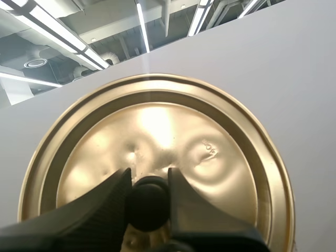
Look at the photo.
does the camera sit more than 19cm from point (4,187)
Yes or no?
yes
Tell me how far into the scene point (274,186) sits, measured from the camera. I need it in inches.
approximately 5.0in
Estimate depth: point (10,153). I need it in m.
approximately 0.320m
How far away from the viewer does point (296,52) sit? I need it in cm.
approximately 36.2cm
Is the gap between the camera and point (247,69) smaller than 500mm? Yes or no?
yes
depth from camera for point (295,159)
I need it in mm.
approximately 321mm
